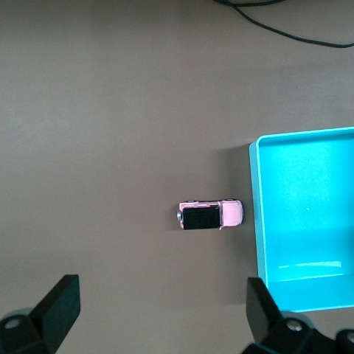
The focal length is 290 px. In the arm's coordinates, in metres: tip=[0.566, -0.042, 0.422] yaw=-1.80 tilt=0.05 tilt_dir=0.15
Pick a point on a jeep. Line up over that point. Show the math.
Jeep: pixel (210, 215)
Where the gripper would land: (181, 191)
Error right in the image ≈ 0.057 m
Error up in the image ≈ -0.040 m
Image right, in the arm's axes = (cos(yaw), sin(yaw)) = (cos(-1.80), sin(-1.80)) = (-0.227, -0.974)
Image up, in the arm's axes = (-sin(yaw), cos(yaw)) = (0.974, -0.227)
Move = error right · image right + error up · image up = 0.057 · (-0.227, -0.974) + (-0.040) · (0.974, -0.227) = (-0.052, -0.046) m
New position = tip + move = (0.566, -0.042) + (-0.052, -0.046) = (0.514, -0.088) m
Distance to move = √((-0.052)² + (-0.046)²) = 0.069 m
Lined up before moving (within 0.02 m)? 0.069 ≥ 0.02, so no
